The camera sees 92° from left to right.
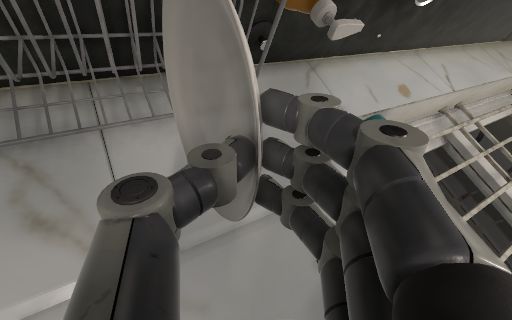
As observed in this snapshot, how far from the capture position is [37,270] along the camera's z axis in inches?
10.20

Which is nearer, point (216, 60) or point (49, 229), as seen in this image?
point (216, 60)

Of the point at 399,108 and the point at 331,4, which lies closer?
the point at 331,4

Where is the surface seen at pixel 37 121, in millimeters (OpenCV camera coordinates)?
(-299, -53, 339)

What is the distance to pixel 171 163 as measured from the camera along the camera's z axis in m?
0.363

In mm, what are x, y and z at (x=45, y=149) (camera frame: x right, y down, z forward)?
(-274, -14, 323)

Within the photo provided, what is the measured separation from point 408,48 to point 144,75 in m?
0.783

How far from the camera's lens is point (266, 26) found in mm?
451

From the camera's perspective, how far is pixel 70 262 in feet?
0.887

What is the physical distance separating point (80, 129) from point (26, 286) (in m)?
0.178

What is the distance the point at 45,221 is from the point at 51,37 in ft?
0.721

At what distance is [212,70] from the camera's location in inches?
7.66

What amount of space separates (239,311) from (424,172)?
11.37 inches

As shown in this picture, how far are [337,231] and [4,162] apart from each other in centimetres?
39.3

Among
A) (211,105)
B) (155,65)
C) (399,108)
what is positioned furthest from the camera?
(399,108)

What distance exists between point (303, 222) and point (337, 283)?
3.8 centimetres

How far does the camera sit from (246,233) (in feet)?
1.122

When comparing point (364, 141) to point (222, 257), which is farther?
point (222, 257)

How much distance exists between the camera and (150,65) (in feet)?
1.292

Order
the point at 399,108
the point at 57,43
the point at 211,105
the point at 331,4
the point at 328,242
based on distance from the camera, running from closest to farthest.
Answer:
the point at 328,242 → the point at 211,105 → the point at 331,4 → the point at 57,43 → the point at 399,108

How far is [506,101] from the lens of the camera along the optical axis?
1.134 metres

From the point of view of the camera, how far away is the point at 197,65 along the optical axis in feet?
0.729

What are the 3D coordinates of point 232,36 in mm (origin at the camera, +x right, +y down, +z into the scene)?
(-14, -72, 145)
